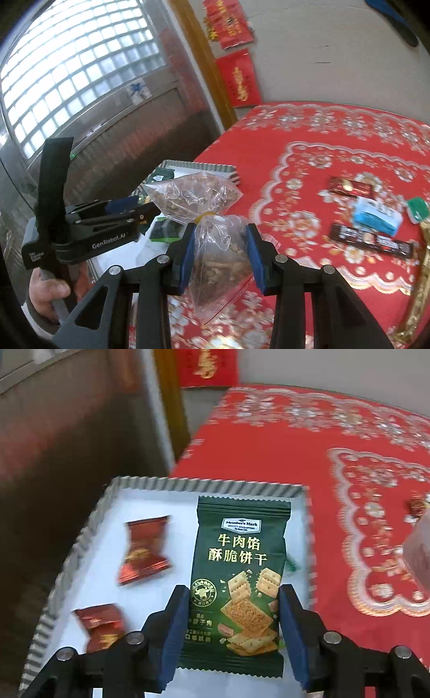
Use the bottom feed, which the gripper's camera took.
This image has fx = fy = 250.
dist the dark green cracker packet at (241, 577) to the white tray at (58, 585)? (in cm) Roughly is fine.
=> 18 cm.
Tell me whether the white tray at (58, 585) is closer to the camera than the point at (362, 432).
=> Yes.
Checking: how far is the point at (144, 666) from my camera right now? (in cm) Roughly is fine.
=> 7 cm.
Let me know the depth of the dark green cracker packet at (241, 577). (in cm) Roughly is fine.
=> 12 cm.
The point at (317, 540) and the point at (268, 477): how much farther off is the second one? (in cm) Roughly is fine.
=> 7 cm.
